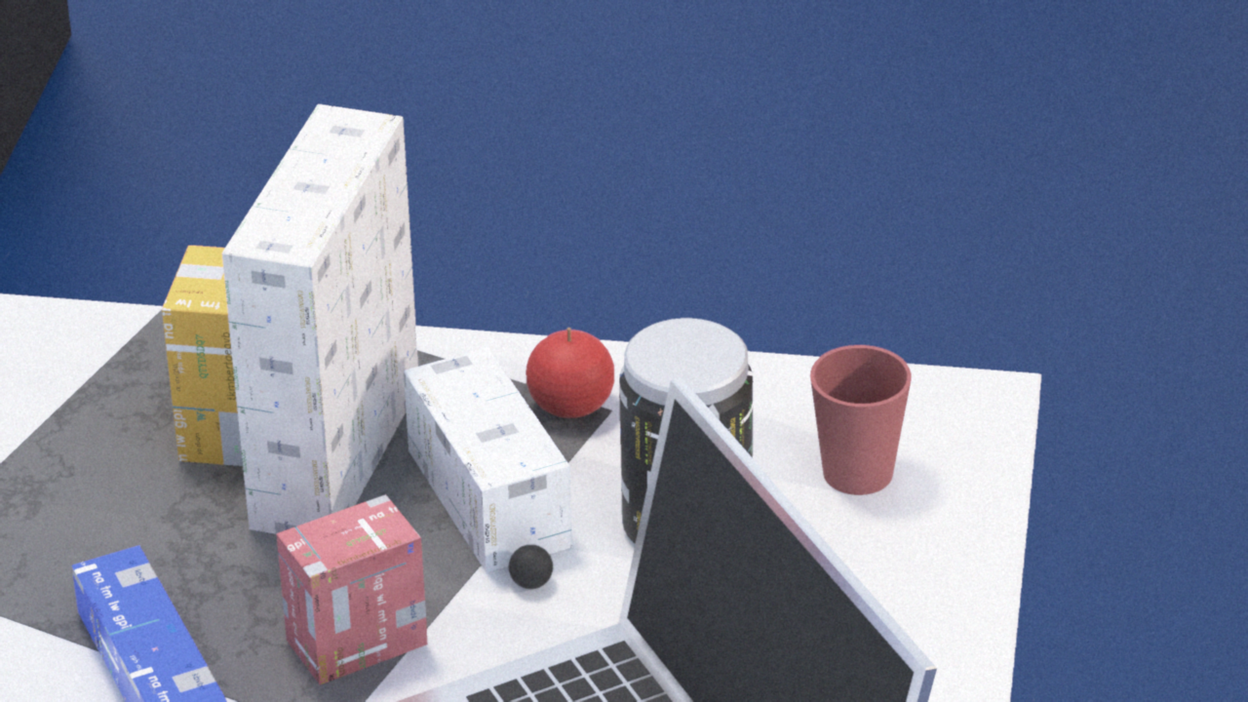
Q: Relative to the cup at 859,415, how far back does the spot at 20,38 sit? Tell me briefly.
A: The range offset of the spot at 20,38 beyond the cup at 859,415 is 148 cm.
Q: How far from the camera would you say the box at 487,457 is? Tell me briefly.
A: The camera sees the box at 487,457 at a depth of 239 cm.
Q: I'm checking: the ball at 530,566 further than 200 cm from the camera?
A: yep
